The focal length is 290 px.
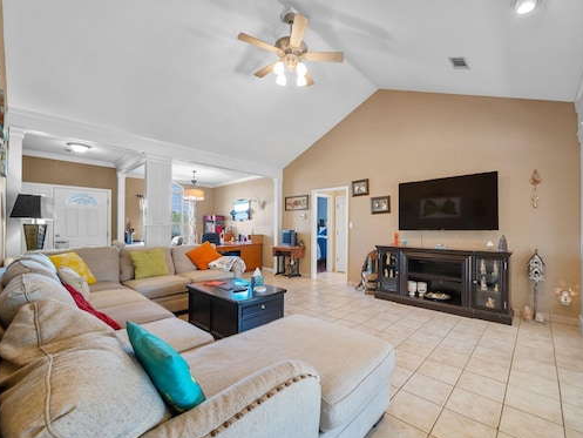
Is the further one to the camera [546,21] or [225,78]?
[225,78]

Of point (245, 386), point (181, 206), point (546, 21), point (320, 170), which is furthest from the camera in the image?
point (181, 206)

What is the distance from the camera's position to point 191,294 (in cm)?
320

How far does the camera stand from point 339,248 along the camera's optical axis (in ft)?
22.5

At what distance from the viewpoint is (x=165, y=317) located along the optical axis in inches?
96.7

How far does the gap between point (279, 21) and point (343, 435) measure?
3.68 meters

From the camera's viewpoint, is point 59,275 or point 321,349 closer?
point 321,349

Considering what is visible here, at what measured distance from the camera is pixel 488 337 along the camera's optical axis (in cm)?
270

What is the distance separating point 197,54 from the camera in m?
3.48

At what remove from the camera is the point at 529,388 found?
1841mm

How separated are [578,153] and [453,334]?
2.45m

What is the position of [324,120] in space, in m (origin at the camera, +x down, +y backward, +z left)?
(-1.78, -5.27, -0.64)

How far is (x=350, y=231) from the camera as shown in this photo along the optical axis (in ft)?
17.1

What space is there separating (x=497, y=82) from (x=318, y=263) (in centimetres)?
567

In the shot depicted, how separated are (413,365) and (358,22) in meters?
3.17

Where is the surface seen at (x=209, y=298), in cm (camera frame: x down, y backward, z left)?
(77, -292, 77)

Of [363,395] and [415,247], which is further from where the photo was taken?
[415,247]

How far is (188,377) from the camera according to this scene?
2.94 feet

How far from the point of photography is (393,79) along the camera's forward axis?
4.00m

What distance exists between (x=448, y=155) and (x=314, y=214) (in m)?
2.83

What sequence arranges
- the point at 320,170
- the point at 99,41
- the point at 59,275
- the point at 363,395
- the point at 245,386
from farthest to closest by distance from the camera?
the point at 320,170, the point at 99,41, the point at 59,275, the point at 363,395, the point at 245,386

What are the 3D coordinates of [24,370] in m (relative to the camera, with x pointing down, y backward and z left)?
(0.38, -0.81, 0.67)

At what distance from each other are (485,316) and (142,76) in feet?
15.9
